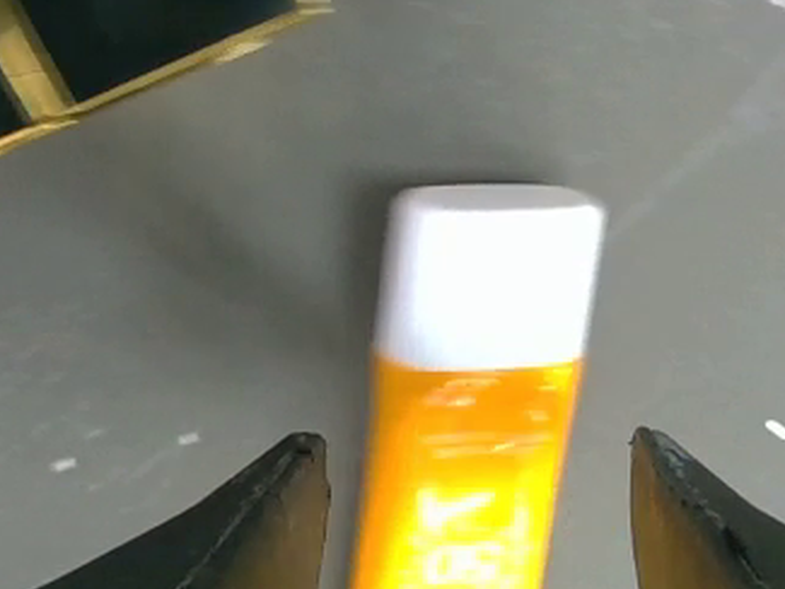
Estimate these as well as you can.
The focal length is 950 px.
The straight-line distance between the gripper tips and the black-gold palette is 8.7cm.
The straight-line distance between the gripper tips and the orange tube is 2.8cm.
The straight-line distance between the gripper tips and the white cap is 3.1cm.
